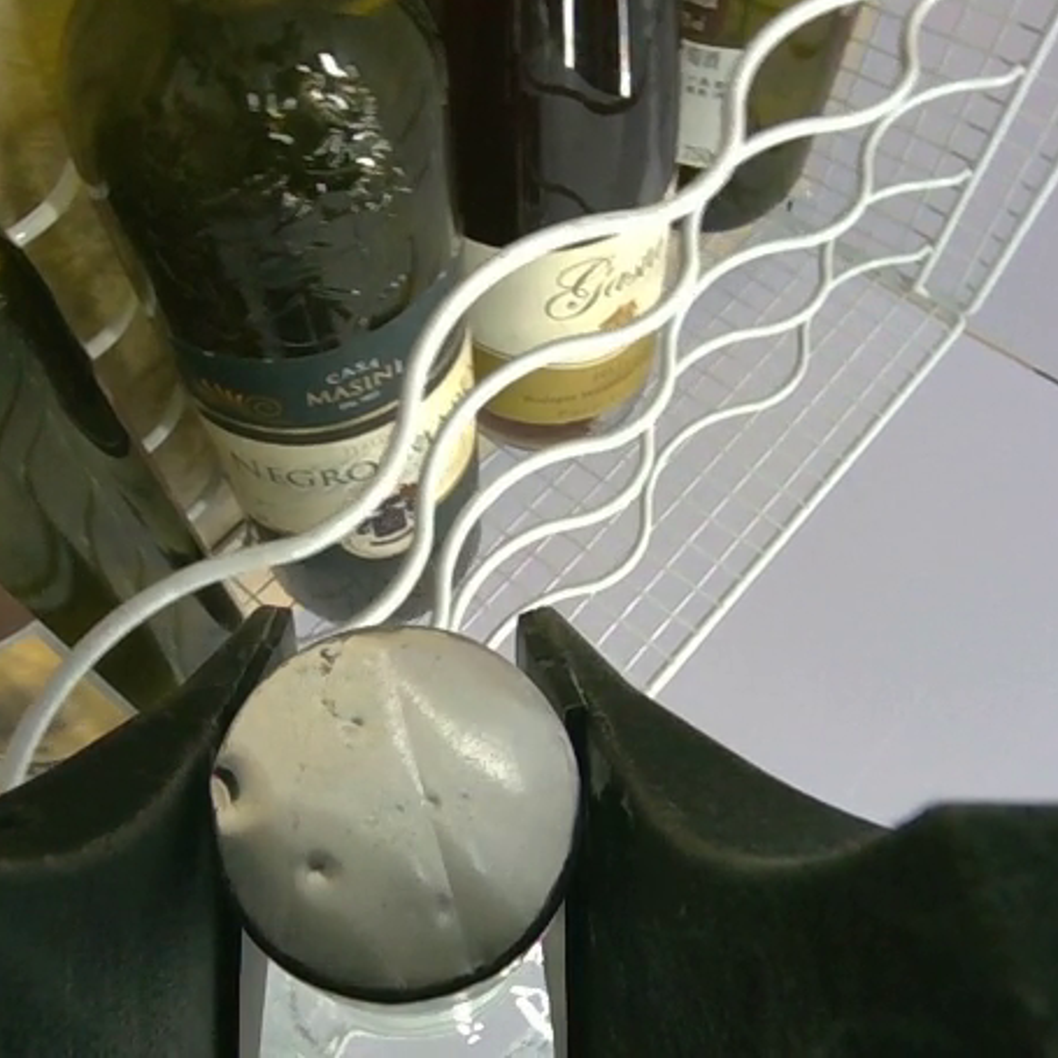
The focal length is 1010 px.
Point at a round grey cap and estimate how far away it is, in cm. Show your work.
Pixel: (398, 815)
Edges: (337, 993), (445, 634)
Span in pixels = sqrt((445 - 337)^2 + (993 - 634)^2) = 375 px
Actual span: about 3.3 cm
Depth = focal length * actual span / span in pixels = 1010 * 3.3 / 375 = 8.9 cm
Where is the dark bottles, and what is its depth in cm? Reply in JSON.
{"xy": [310, 198], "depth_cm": 18.2}
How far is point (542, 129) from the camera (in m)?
0.247
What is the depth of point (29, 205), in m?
0.222
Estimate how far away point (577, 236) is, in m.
0.188
